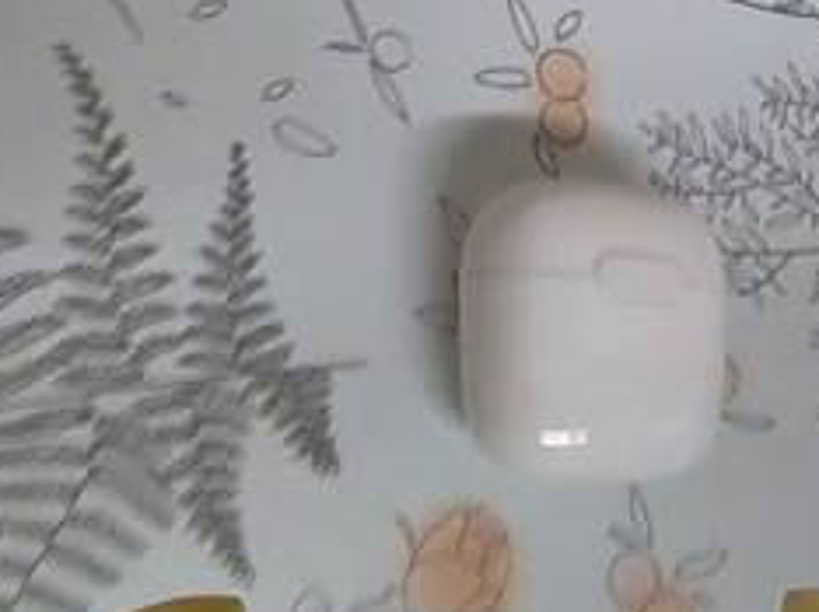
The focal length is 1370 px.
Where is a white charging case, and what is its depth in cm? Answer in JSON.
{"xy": [593, 295], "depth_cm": 20.2}
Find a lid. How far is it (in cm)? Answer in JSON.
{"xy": [568, 229], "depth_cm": 20.3}
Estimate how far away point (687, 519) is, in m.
0.227
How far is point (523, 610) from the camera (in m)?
0.209
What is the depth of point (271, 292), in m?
0.199
